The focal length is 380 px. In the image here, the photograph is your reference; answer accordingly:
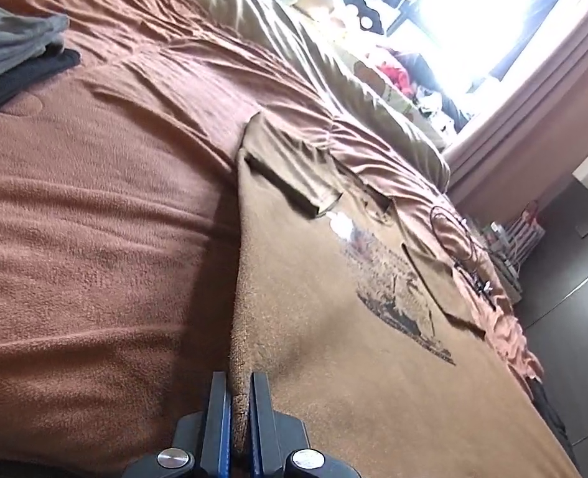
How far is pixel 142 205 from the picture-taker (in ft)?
0.91

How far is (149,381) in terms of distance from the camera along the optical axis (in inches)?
7.11

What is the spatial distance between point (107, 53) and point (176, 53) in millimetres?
228

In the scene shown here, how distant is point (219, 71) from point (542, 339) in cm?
189.9

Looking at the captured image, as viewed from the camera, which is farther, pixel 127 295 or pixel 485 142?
pixel 485 142

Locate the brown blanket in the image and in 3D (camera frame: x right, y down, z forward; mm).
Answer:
[46,249], at (-145, 3, 192)

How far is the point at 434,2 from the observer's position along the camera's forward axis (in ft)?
6.52

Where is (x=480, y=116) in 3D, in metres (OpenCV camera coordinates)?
(0.981, -0.652, 1.761)

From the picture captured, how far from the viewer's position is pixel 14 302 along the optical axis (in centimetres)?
15.5

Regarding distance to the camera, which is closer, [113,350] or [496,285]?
[113,350]

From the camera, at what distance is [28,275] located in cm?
17.2

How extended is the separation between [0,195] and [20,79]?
129 mm

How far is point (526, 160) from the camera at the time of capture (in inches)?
70.46

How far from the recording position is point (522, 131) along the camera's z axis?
166.5cm

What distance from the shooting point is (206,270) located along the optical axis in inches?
11.09

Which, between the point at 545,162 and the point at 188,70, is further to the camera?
the point at 545,162

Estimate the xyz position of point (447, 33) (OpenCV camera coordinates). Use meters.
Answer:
(1.048, -1.361, 2.125)

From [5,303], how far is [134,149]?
0.21m

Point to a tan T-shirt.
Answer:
(363, 348)
